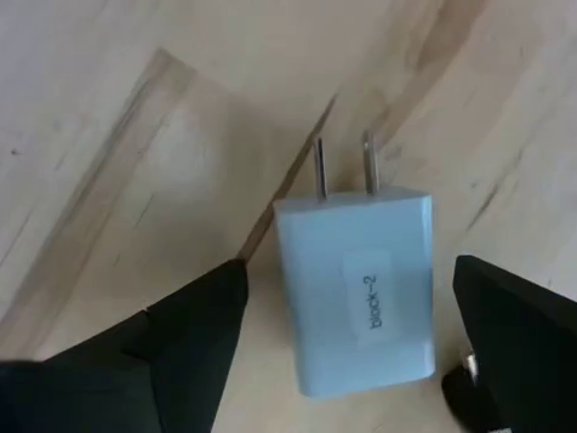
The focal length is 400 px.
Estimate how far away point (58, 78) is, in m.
0.08
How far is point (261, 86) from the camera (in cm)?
9.0
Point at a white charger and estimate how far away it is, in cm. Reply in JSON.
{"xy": [355, 237], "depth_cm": 7.5}
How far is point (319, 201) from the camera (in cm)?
8.4
